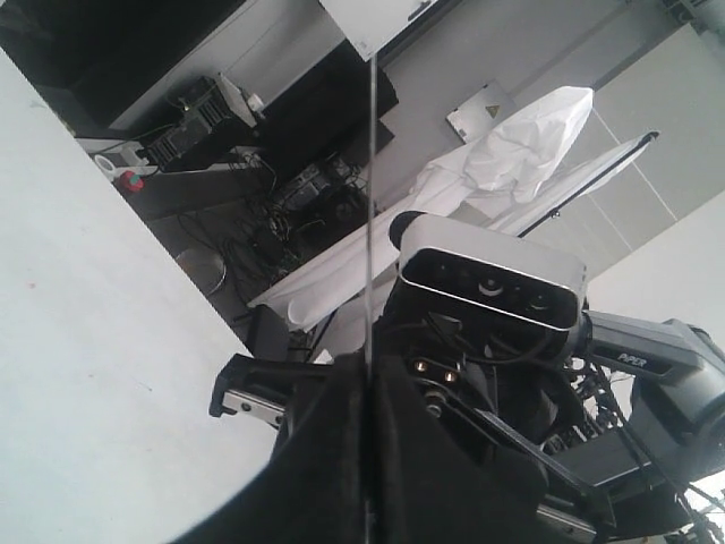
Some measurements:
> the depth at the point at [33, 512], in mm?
I'd estimate 385mm.
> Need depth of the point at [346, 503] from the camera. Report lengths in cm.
That's 6.6cm.
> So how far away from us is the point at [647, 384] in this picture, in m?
About 0.438m from the camera.
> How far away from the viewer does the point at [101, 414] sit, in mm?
That's 488mm.
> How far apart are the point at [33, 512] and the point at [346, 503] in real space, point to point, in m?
I get 0.417m.
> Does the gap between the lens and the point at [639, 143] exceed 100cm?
Yep
